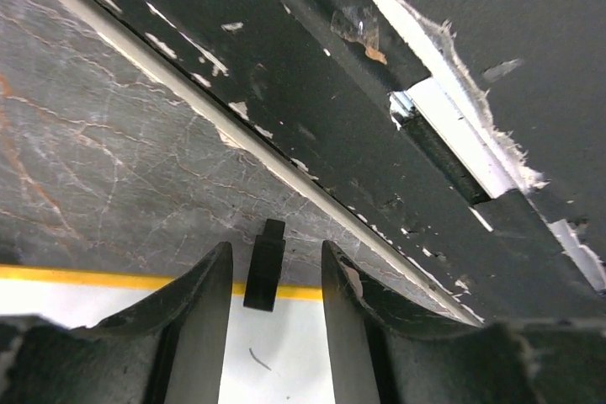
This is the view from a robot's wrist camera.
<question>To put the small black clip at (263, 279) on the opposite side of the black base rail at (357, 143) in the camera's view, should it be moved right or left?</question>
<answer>right</answer>
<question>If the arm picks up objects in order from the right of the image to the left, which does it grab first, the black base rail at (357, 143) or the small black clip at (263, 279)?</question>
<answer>the black base rail</answer>
